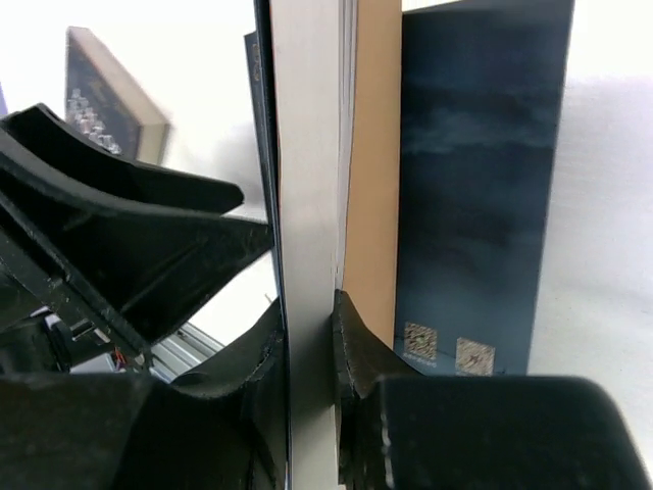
<question>Is the back cover seen at column 480, row 174 less than 0.084 m from the camera? (yes/no)</question>
<answer>no</answer>
<question>Is pixel column 320, row 192 less than 0.2 m from the camera? (yes/no)</question>
<answer>yes</answer>
<question>Is pixel column 569, row 283 less than 0.1 m from the camera? (yes/no)</question>
<answer>no</answer>
<question>Is pixel column 38, row 153 less than 0.45 m from the camera? (yes/no)</question>
<answer>yes</answer>
<question>Is pixel column 109, row 157 less than 0.1 m from the camera? (yes/no)</question>
<answer>no</answer>
<question>Is pixel column 512, row 102 less than 0.1 m from the camera? (yes/no)</question>
<answer>no</answer>
